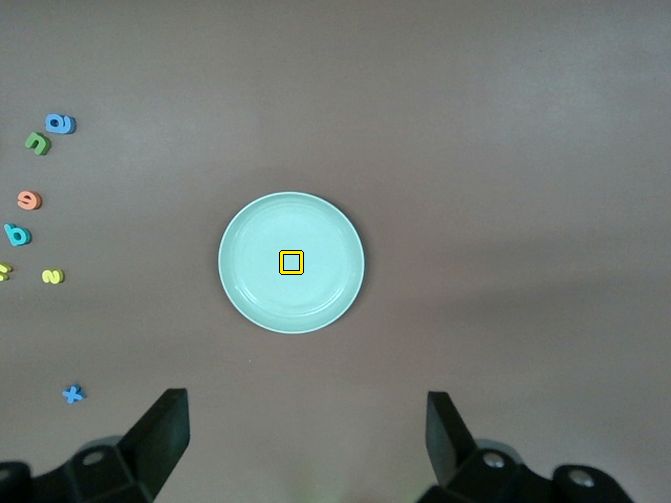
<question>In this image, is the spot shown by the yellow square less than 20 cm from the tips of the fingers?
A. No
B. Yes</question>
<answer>A</answer>
